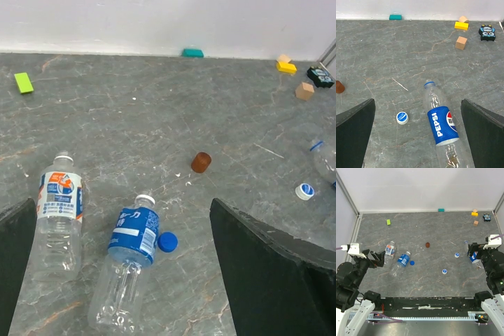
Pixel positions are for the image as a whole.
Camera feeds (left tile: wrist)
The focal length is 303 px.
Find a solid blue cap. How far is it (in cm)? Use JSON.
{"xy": [167, 241], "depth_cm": 46.8}
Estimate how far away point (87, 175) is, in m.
0.520
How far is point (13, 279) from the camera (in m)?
0.120
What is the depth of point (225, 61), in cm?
80.3
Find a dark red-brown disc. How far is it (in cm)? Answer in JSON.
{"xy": [201, 162], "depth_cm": 55.1}
